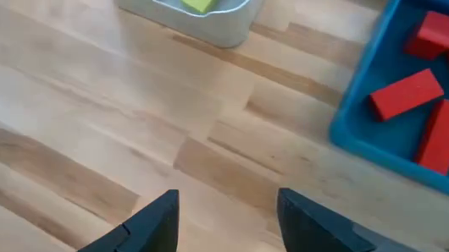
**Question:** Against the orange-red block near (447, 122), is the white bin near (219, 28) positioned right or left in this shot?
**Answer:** Left

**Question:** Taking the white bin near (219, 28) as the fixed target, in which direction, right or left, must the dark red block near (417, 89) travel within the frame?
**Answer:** Left

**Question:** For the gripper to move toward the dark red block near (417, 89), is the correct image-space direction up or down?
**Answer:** Up

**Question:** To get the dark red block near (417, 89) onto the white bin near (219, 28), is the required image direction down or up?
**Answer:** Up

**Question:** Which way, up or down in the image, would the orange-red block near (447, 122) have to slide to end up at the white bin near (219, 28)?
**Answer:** Up

